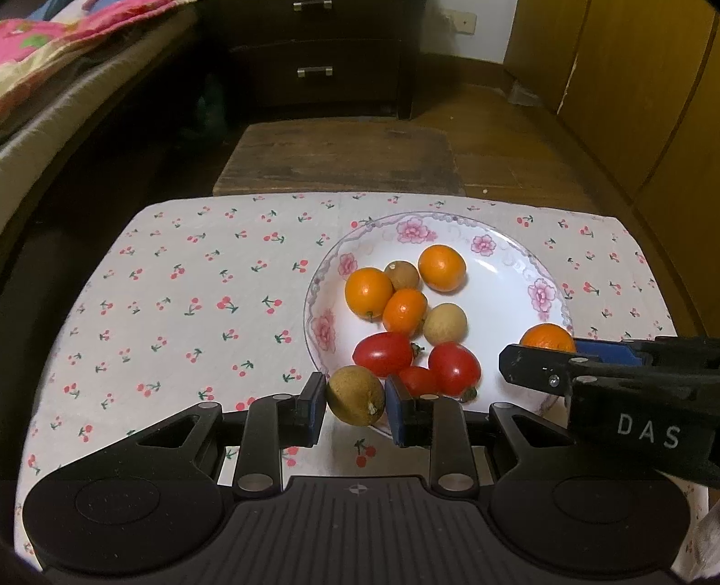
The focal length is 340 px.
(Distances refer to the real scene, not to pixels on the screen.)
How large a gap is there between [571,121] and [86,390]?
46.26 inches

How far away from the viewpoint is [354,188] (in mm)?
340

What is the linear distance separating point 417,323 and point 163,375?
185mm

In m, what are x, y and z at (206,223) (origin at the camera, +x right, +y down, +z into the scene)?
(-0.153, -0.070, 0.310)

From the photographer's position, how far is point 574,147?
79.4 cm

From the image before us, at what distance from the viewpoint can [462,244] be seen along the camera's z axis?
0.888ft

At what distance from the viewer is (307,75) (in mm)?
771

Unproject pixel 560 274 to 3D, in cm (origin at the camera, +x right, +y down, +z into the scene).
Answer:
(18.7, -1.8, 27.7)

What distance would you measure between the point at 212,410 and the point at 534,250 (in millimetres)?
301

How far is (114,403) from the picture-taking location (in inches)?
7.65

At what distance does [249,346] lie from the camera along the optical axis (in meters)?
0.23

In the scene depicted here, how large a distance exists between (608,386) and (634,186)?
0.83 m

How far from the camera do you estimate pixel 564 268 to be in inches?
11.07

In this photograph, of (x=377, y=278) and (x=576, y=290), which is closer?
(x=377, y=278)

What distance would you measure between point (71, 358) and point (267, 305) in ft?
0.62

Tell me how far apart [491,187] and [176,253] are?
71.5cm

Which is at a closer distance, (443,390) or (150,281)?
(443,390)

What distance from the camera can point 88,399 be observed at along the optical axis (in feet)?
0.63

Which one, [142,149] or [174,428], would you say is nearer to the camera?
[174,428]

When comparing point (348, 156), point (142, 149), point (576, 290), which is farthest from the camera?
point (142, 149)

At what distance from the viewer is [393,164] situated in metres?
0.37

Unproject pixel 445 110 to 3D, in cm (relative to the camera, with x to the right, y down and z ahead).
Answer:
(28.2, -60.2, 97.9)

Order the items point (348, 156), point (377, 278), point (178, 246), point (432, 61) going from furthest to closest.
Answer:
point (432, 61) > point (348, 156) > point (178, 246) > point (377, 278)
